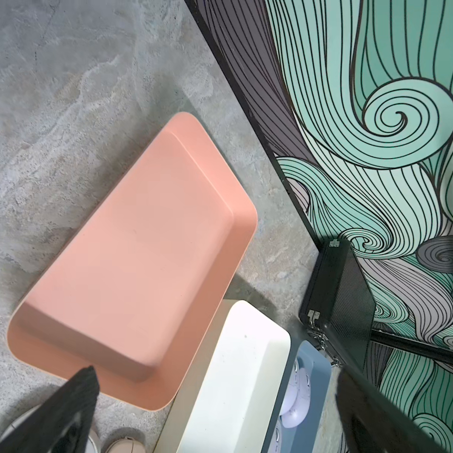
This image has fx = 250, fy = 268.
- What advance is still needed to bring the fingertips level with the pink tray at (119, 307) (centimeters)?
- 15.2 cm.
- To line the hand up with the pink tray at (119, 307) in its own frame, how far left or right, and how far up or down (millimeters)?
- 107 mm left, then 109 mm down.
